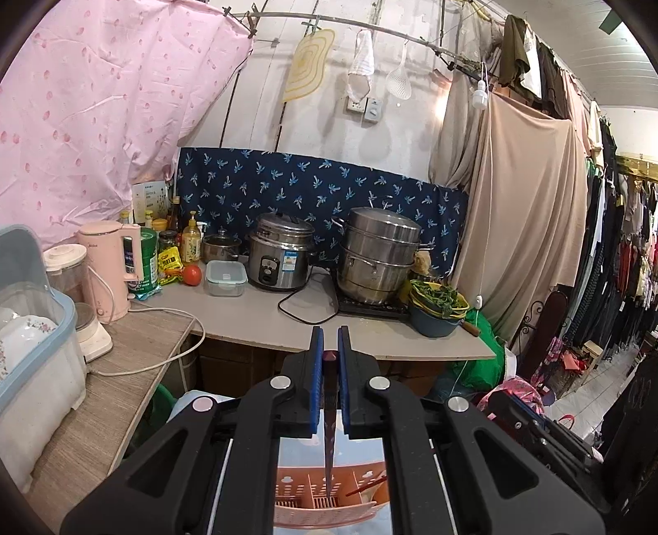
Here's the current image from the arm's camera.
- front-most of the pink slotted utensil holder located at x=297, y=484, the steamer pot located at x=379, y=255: The pink slotted utensil holder
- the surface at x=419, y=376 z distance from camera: 36.4 inches
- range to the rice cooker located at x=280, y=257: 34.9 inches
